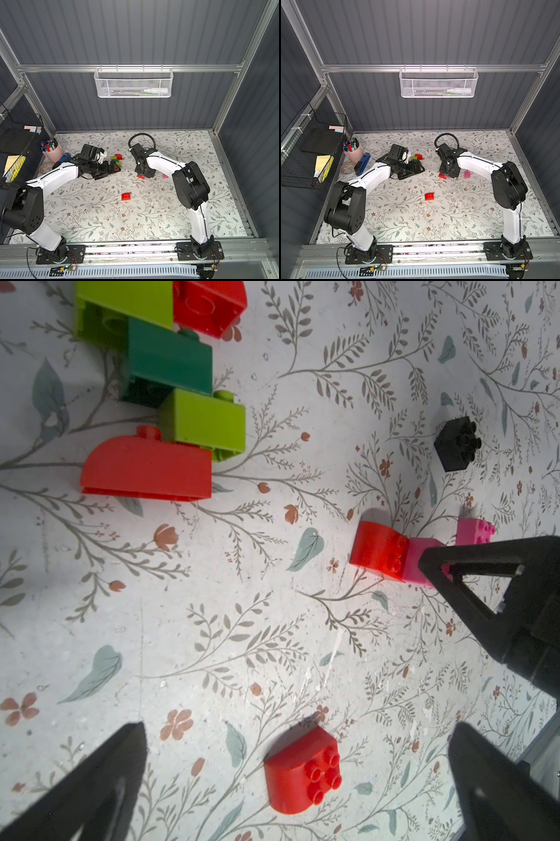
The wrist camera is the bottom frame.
How far forward of the tool tip is the loose red brick at <301, 770>, along the tool axis? Roughly 2.3 inches
Say the move that gets the fingers lined up with the loose red brick at <301, 770>. 0.2 inches to the right, 4.4 inches down
